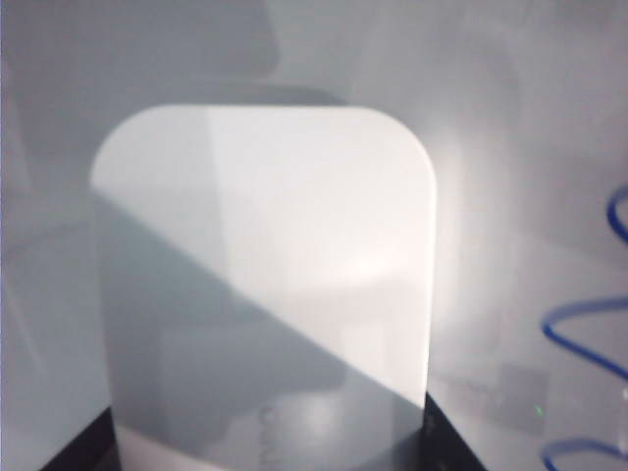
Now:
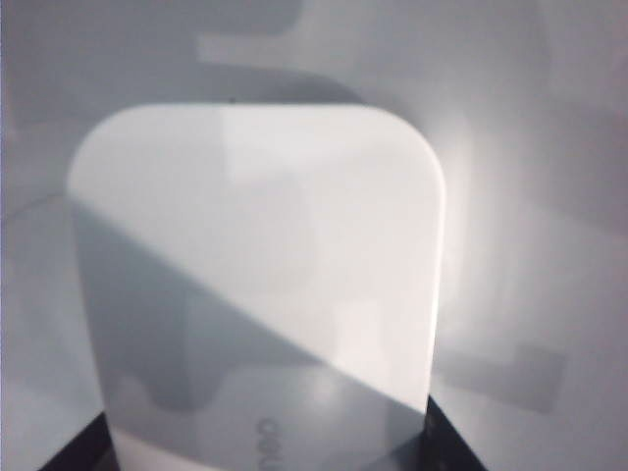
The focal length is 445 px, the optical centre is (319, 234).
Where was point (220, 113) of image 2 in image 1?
moved
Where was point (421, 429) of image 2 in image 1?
on the gripper
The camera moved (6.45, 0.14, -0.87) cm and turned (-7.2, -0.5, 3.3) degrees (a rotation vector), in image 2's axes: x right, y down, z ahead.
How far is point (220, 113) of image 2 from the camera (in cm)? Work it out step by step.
In image 1: it moved, so can't triangulate
Depth ≈ 7.5 cm
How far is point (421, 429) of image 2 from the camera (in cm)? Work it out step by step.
In image 1: it moves with the camera, so can't triangulate
Depth ≈ 8.8 cm
